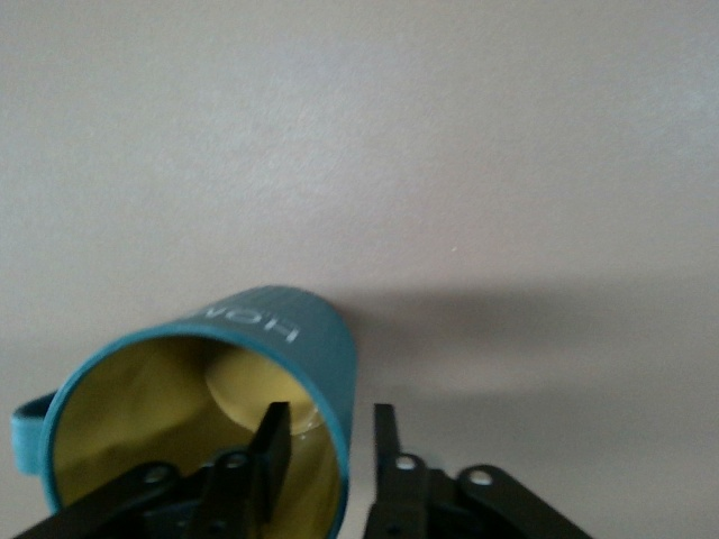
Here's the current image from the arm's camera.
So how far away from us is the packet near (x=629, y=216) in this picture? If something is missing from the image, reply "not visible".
not visible
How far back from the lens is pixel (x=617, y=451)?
approximately 207 millimeters
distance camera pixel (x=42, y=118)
approximately 204 millimeters
